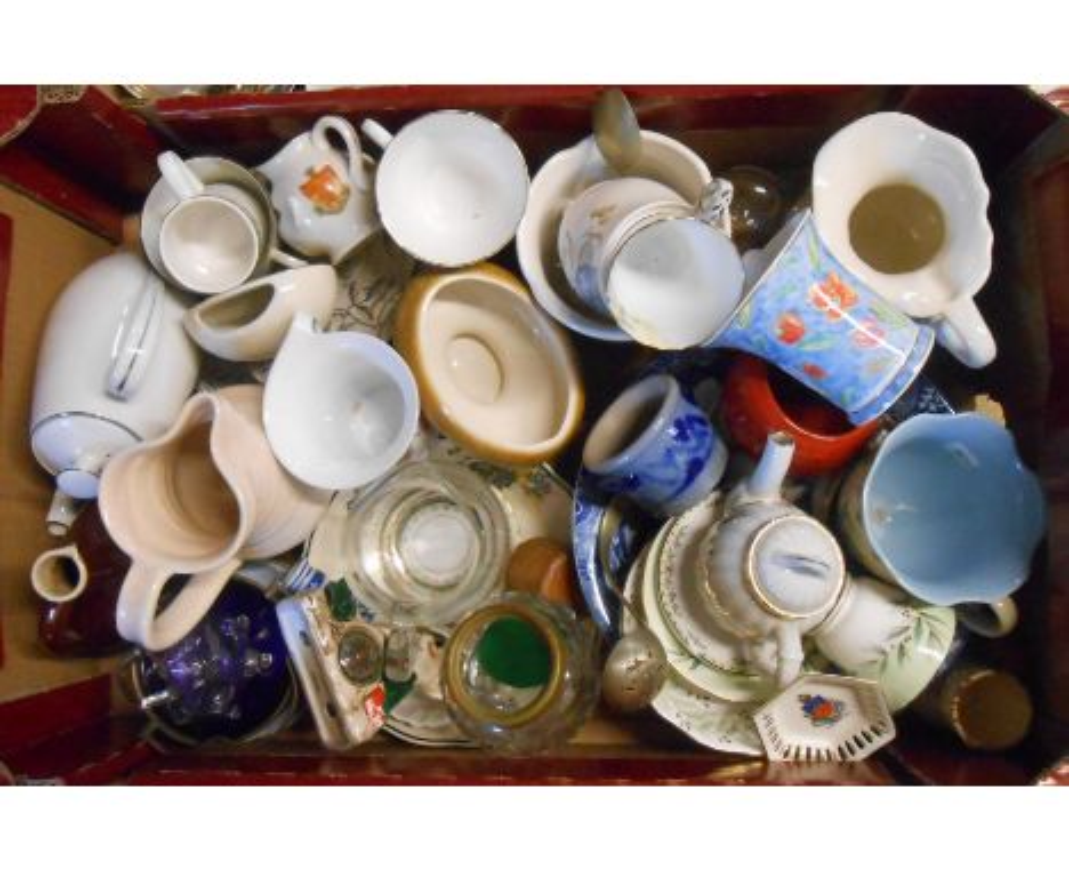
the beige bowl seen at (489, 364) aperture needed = 10 centimetres
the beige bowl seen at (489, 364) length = 14 centimetres
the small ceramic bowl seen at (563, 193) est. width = 13 centimetres
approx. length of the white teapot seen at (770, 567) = 14 centimetres
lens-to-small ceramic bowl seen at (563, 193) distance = 94 centimetres
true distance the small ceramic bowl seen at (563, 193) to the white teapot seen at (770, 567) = 28 centimetres
